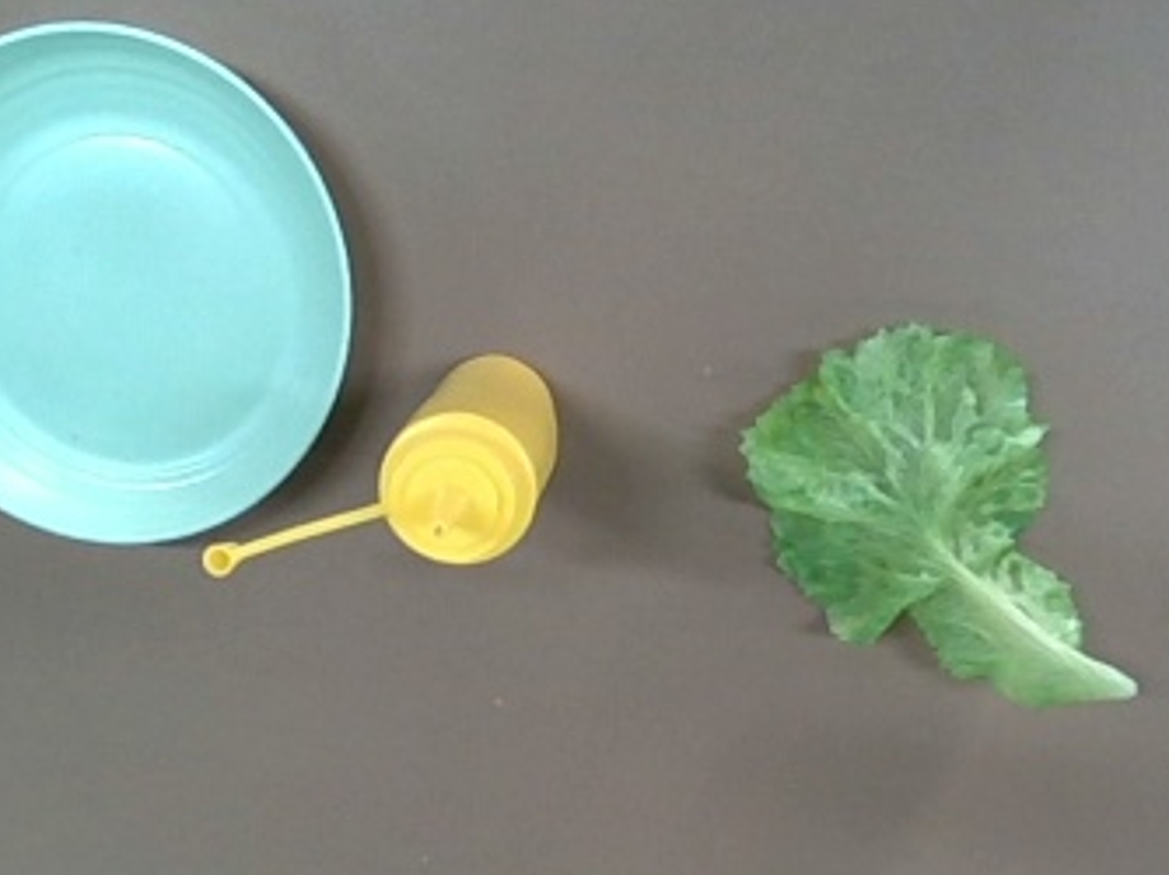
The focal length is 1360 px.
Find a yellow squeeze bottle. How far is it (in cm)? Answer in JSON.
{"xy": [463, 477], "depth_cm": 40.1}
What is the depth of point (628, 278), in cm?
52.8
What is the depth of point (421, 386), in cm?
54.6
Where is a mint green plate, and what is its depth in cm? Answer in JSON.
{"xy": [99, 243], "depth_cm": 53.6}
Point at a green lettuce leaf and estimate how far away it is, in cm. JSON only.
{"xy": [901, 477], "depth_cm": 51.8}
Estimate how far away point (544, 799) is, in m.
0.59
